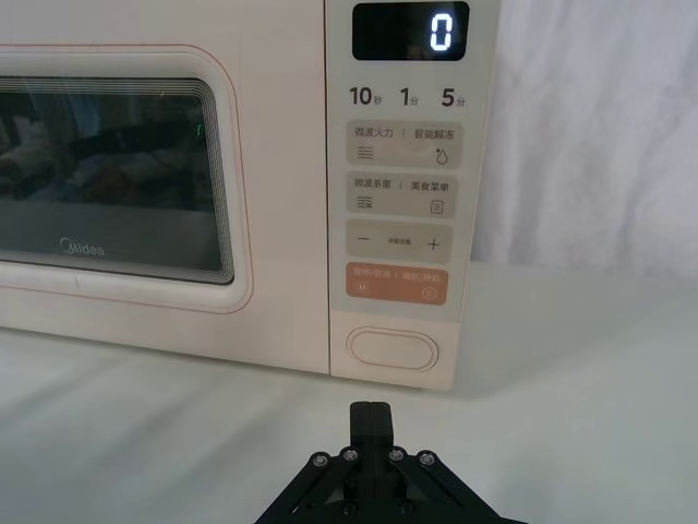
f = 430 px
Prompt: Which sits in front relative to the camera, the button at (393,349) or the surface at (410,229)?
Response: The surface at (410,229).

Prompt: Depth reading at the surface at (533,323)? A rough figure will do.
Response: 0.38 m.

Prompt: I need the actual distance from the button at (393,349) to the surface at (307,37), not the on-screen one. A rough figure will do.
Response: 0.18 m.

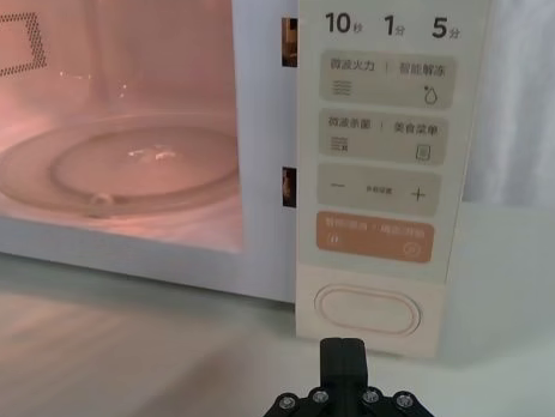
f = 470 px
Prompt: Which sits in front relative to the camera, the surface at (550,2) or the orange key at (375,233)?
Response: The orange key at (375,233).

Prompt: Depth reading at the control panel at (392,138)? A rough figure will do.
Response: 0.21 m.

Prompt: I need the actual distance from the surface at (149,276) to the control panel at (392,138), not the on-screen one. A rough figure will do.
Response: 0.20 m.

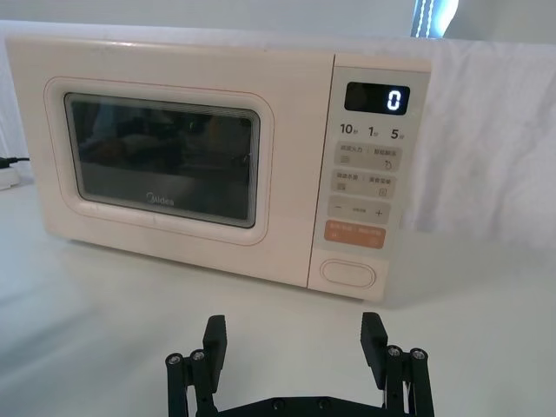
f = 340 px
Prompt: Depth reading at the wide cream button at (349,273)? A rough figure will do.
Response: 0.36 m.

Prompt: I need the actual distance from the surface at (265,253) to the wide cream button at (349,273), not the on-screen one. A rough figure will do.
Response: 0.09 m.

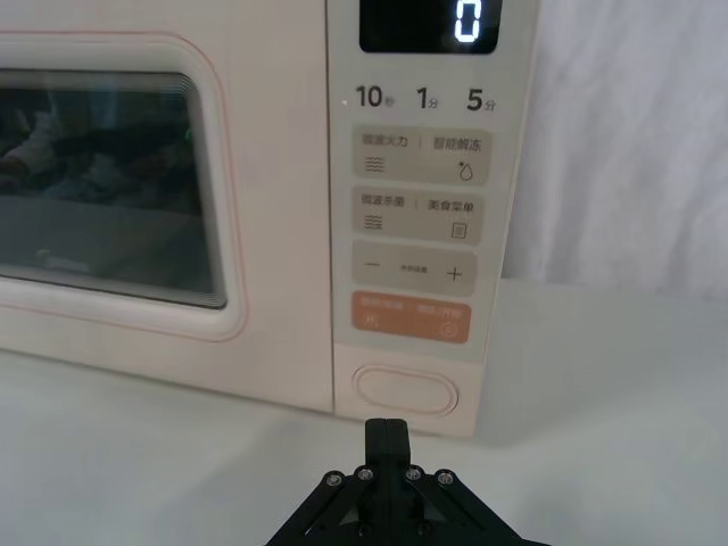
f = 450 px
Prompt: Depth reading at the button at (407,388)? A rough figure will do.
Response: 0.24 m.

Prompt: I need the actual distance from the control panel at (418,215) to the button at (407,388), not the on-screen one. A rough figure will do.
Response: 0.10 m.

